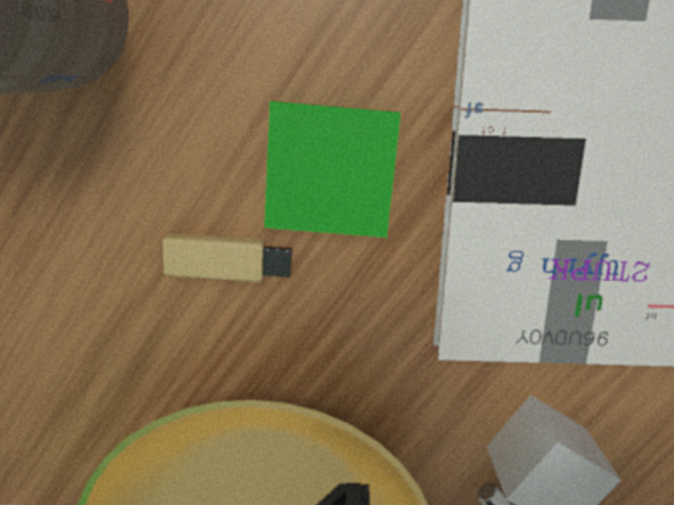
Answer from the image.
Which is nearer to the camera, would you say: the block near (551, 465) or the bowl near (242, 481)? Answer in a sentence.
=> Depth-wise, of the block near (551, 465) and the bowl near (242, 481), the nearer is the block.
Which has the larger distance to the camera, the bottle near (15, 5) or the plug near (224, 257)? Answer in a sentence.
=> Measured from the camera, the farther of the bottle near (15, 5) and the plug near (224, 257) is the plug.
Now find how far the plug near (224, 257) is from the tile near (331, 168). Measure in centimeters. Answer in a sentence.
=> In the real scene, the tile near (331, 168) and the plug near (224, 257) are separated by 5.7 centimeters, point to point.
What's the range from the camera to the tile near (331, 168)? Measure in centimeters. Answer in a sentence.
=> The distance between the lens and the tile near (331, 168) is 21.7 centimeters.
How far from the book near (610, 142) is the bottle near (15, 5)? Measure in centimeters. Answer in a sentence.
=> The vector from the bottle near (15, 5) to the book near (610, 142) has a length of 19.7 centimeters.
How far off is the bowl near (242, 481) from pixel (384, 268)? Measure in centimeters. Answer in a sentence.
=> Measured in 3D, the distance from pixel (384, 268) to the bowl near (242, 481) is 12.6 centimeters.
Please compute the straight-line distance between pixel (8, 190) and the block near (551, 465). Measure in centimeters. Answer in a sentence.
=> Pixel (8, 190) and the block near (551, 465) sit about 25.0 centimeters from each other.
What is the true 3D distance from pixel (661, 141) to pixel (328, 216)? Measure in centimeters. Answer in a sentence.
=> The Euclidean distance from pixel (661, 141) to pixel (328, 216) measures 13.0 centimeters.
